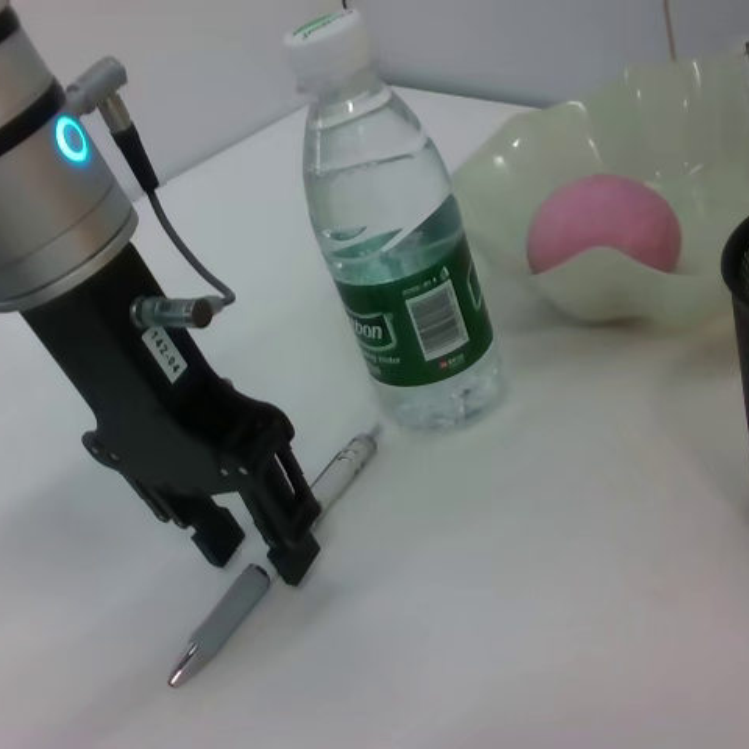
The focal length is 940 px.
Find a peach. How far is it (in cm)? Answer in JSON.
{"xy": [604, 228], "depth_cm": 42.1}
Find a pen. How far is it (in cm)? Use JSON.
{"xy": [228, 615], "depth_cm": 37.1}
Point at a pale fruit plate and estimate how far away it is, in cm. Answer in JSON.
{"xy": [526, 156], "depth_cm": 53.0}
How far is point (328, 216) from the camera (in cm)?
38.0
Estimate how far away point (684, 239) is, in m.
0.483
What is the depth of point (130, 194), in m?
0.852
